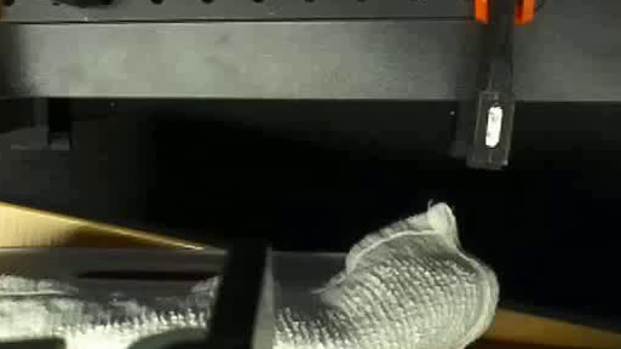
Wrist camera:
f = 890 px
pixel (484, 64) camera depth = 41.2 centimeters
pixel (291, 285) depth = 48.8 centimeters
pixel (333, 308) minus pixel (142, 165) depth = -92.7 centimeters
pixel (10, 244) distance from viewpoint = 59.4 centimeters
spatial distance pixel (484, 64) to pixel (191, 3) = 15.2 centimeters
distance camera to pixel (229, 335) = 12.3 centimeters
